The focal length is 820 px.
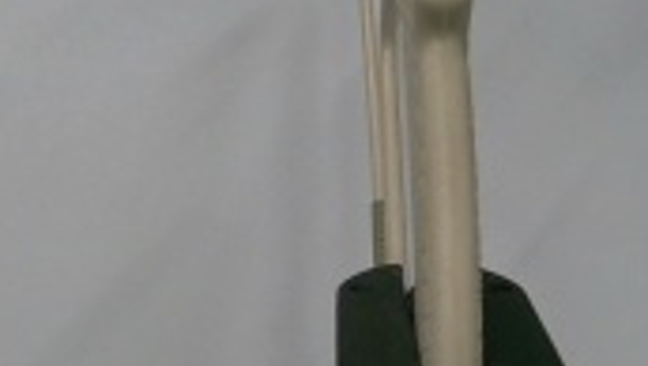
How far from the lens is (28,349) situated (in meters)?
0.26

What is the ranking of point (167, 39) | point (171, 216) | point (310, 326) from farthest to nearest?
1. point (167, 39)
2. point (171, 216)
3. point (310, 326)

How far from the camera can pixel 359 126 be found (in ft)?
1.02

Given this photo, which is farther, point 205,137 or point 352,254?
point 205,137

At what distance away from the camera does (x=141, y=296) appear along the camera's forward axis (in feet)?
0.87

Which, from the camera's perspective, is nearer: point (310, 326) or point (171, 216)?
point (310, 326)

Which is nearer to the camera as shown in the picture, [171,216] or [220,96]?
[171,216]

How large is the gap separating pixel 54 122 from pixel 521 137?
0.593ft

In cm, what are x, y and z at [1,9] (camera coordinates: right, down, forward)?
(-14.7, -7.8, 38.8)

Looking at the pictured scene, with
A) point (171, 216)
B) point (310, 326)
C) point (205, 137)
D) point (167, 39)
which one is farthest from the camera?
point (167, 39)

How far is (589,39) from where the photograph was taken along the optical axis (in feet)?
1.07

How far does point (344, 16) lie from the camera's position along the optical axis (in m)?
0.36

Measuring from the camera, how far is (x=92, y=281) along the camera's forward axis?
273mm

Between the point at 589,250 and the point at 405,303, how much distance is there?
0.17 metres

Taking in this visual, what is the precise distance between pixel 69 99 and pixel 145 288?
0.353ft

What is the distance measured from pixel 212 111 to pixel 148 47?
0.174 feet

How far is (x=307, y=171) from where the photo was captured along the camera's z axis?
297mm

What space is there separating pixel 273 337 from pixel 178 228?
59 millimetres

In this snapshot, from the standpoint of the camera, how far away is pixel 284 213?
284 mm

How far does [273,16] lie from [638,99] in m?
0.15

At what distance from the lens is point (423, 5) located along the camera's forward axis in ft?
0.29

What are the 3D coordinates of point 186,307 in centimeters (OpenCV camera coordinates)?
(-4.4, 4.0, 26.1)

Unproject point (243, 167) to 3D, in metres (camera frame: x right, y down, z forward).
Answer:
(-0.029, -0.005, 0.301)
